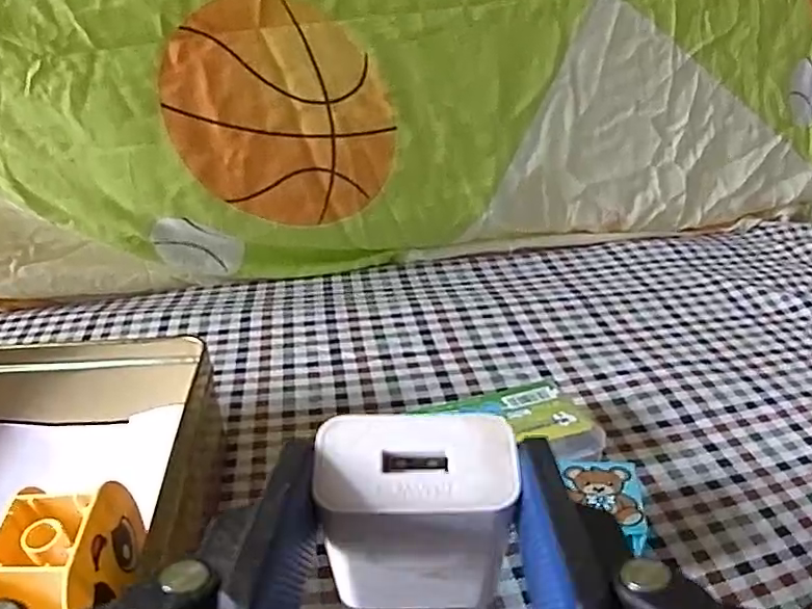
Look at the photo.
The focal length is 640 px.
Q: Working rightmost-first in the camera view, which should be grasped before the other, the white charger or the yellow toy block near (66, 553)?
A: the white charger
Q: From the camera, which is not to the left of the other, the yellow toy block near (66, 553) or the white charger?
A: the white charger
